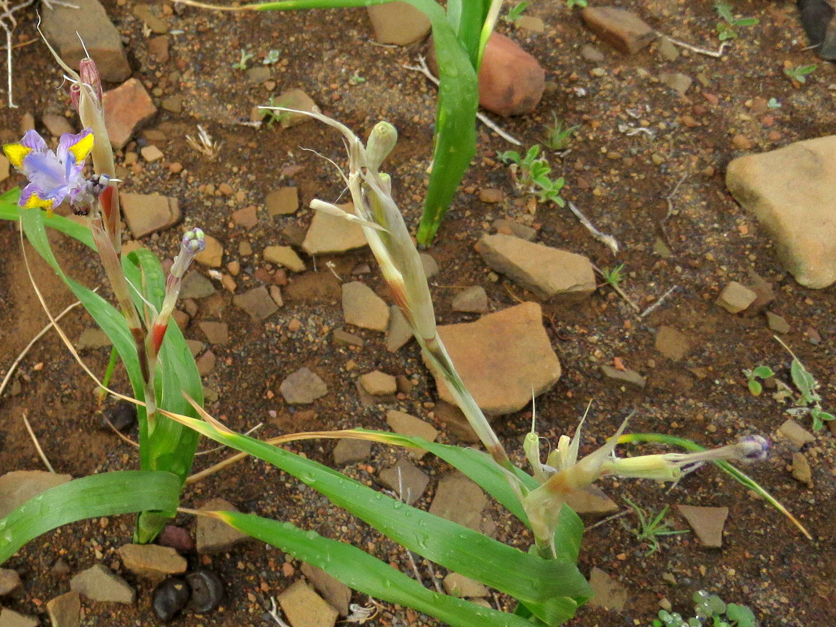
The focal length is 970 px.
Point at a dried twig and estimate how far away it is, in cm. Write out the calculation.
Location: (477, 114)
Edge pixels: (402, 64), (520, 144)
Size in pixels = √((520 - 402)² + (144 - 64)²) = 143 px
Actual size ≈ 7.3 cm
Depth = focal length × actual size / size in pixels = 970 × 7.3 / 143 = 49.5 cm
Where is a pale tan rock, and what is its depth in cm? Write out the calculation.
Location: (539, 267)
Edge pixels: (476, 243), (594, 288)
Size in pixels = √((594 - 476)² + (288 - 243)²) = 126 px
Actual size ≈ 5.8 cm
Depth = focal length × actual size / size in pixels = 970 × 5.8 / 126 = 44.7 cm
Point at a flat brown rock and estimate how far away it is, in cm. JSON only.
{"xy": [0, 503], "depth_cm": 37.5}
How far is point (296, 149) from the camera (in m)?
0.479
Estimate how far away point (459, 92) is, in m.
0.393
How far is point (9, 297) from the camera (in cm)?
42.7
